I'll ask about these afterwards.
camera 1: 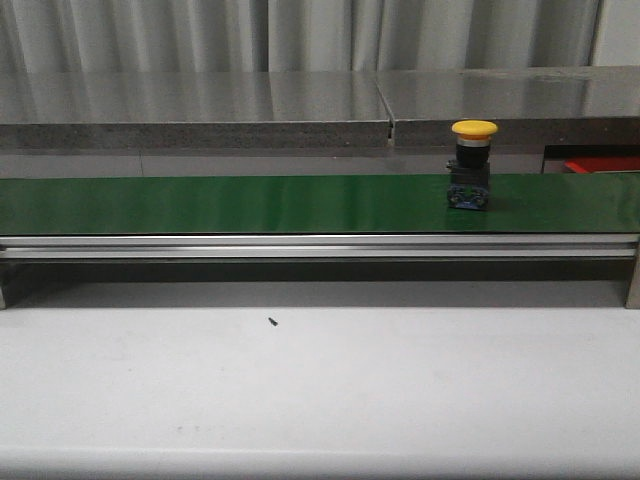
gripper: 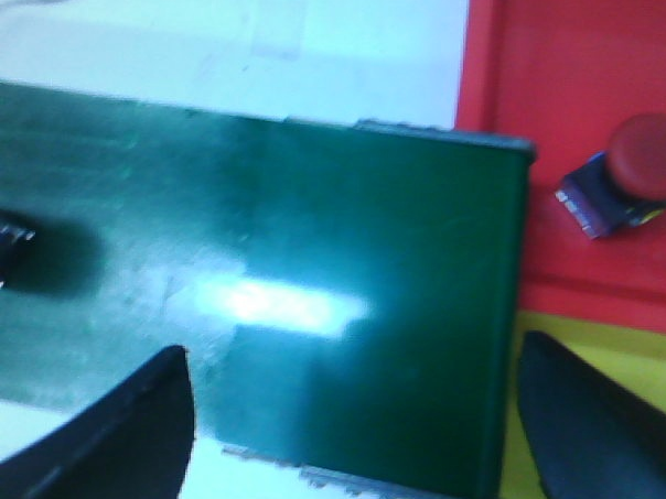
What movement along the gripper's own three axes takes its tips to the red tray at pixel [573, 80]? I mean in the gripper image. right 13 cm / up 4 cm / forward 22 cm
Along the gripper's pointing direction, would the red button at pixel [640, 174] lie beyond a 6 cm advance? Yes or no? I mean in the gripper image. yes
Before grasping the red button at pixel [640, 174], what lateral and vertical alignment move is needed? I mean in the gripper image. right 11 cm / up 2 cm
